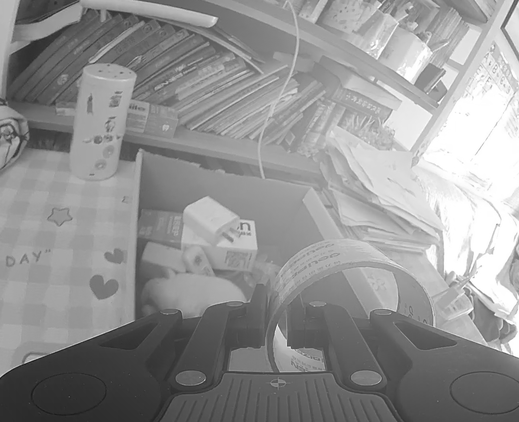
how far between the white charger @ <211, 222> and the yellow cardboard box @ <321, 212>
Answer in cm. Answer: about 15 centimeters
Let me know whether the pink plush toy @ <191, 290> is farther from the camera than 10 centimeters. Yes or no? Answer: yes
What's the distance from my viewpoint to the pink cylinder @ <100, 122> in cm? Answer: about 36 centimeters
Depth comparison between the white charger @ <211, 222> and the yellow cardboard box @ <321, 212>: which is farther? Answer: the yellow cardboard box
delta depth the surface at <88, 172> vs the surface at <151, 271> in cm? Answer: about 10 centimeters
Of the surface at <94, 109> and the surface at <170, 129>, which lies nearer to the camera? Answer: the surface at <94, 109>
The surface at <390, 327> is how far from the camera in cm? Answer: about 8 centimeters
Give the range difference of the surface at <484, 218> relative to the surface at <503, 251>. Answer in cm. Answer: about -40 centimeters
